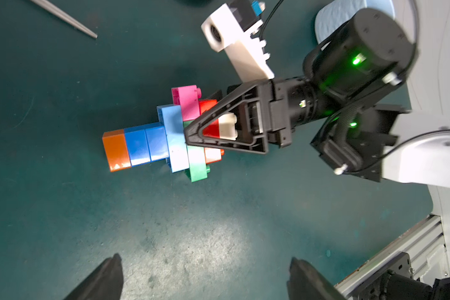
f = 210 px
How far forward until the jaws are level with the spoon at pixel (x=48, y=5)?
190mm
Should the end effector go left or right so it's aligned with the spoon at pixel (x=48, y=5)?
left
